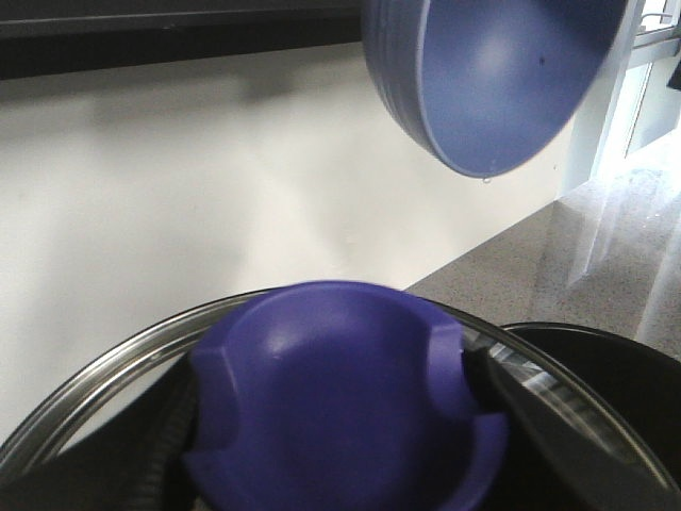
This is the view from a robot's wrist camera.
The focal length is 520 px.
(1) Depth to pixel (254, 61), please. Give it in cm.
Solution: Close to 36.7 centimeters.
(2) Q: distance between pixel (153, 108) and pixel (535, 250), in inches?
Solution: roughly 21.8 inches
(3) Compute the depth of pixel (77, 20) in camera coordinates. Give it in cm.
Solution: That's 22.3 centimeters.
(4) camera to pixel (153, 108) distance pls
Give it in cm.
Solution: Maybe 32.8 centimeters.
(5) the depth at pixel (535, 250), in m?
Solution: I'd estimate 0.716 meters.
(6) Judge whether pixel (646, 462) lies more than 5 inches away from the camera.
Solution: no
